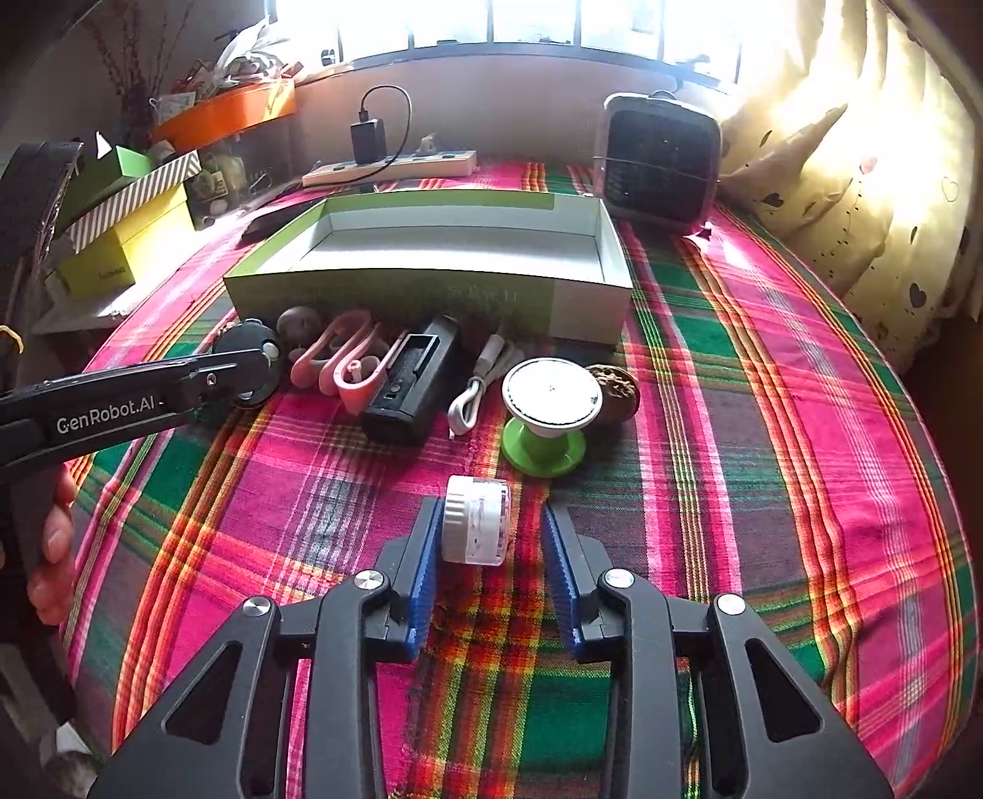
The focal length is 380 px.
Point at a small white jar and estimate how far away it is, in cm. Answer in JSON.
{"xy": [475, 522], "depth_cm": 10.5}
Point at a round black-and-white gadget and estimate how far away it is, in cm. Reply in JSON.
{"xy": [254, 336], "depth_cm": 16.6}
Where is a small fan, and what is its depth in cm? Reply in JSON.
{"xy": [661, 160], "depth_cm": 25.4}
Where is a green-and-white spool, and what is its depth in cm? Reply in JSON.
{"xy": [547, 405], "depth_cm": 12.2}
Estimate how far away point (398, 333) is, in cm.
18.4
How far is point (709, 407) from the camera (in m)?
0.163
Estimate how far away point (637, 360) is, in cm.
18.4
